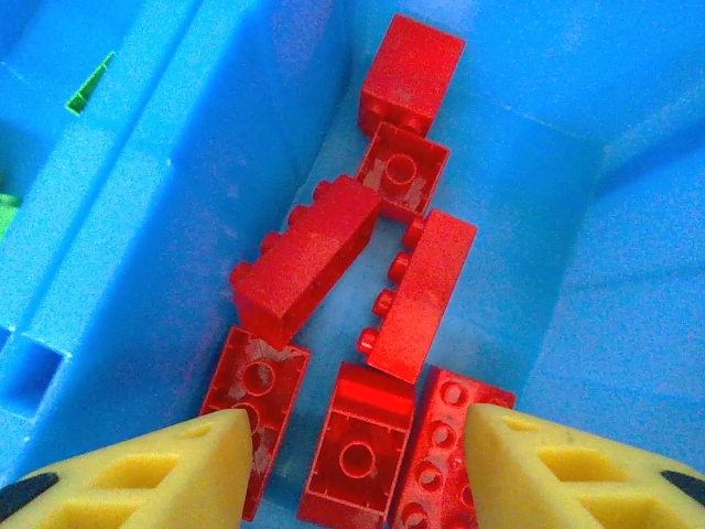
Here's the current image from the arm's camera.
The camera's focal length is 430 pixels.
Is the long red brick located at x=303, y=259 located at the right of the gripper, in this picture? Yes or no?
no
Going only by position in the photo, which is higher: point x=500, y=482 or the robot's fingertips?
the robot's fingertips
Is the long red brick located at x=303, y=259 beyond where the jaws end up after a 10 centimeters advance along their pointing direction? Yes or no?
no
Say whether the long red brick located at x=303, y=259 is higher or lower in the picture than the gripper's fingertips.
higher
